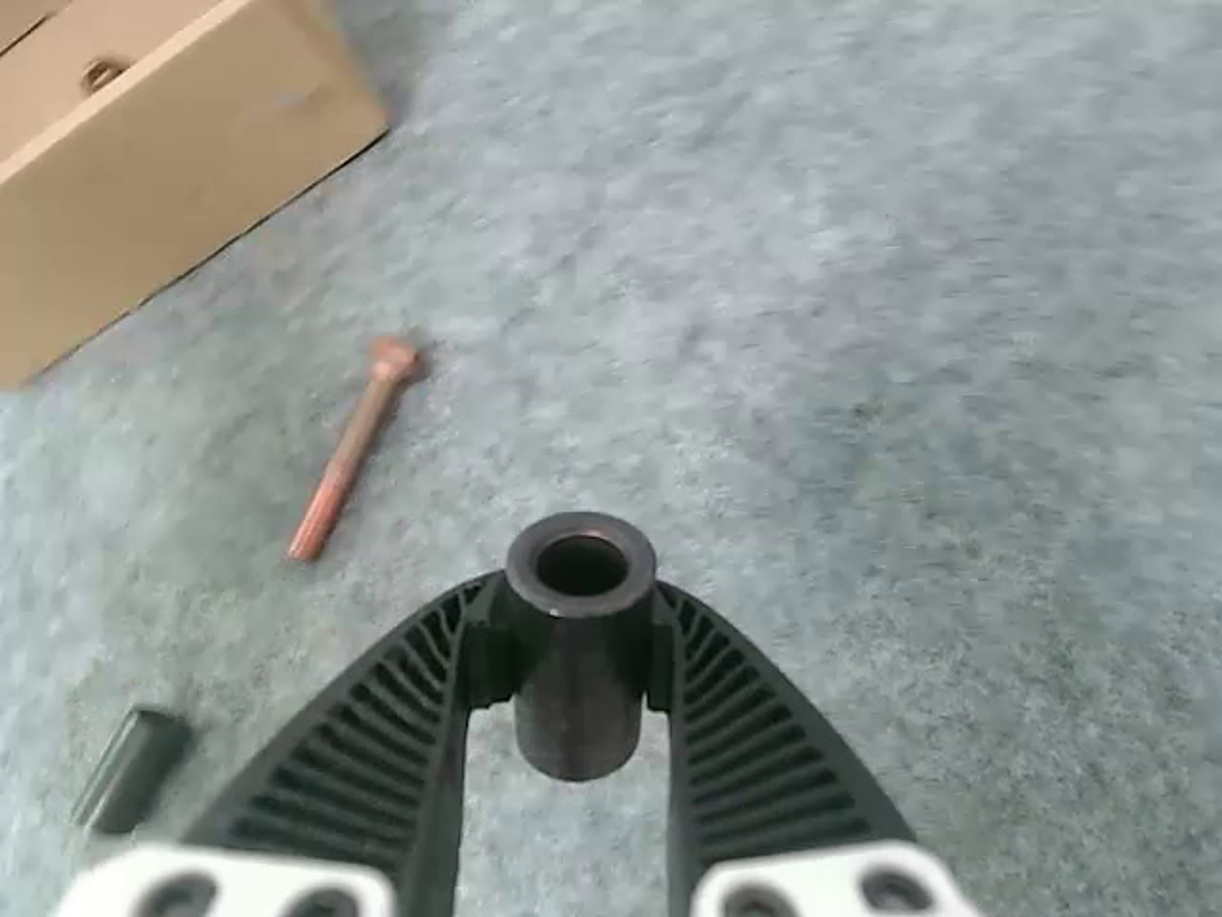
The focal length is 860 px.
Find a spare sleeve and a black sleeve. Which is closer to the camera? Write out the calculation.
Spare sleeve: at (132, 770), depth ≈ 24.6 cm
Black sleeve: at (577, 640), depth ≈ 11.0 cm
Depths: 11.0 < 24.6
Answer: black sleeve
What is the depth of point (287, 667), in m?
0.26
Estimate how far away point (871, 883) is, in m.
0.08
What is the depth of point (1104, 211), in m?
0.23
